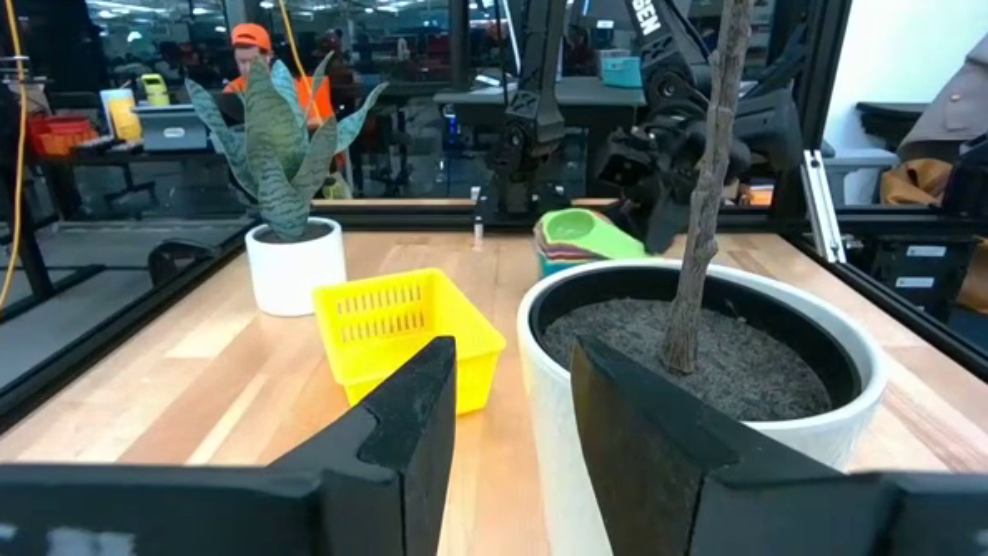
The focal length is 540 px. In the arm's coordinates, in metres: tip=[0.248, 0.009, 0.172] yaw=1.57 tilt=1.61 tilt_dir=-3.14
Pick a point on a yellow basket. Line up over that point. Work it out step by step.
Yellow basket: at (385, 313)
Spot straight below the gripper: below the picture
Offset right in the picture ≈ -0.080 m
Offset up in the picture ≈ 0.340 m
Picture right, in the arm's axes = (cos(yaw), sin(yaw)) = (cos(1.57), sin(1.57)) = (0.001, 1.000)
Picture up, in the arm's axes = (-sin(yaw), cos(yaw)) = (-1.000, 0.001)
Move = offset right × picture right + offset up × picture up = -0.080 × (0.001, 1.000) + 0.340 × (-1.000, 0.001) = (-0.340, -0.080) m
Goal = tip + move = (0.248, 0.009) + (-0.340, -0.080) = (-0.092, -0.071) m
Distance to move = √((-0.340)² + (-0.080)²) = 0.349 m
Lined up to begin with (within 0.02 m)? 0.349 ≥ 0.02, so no
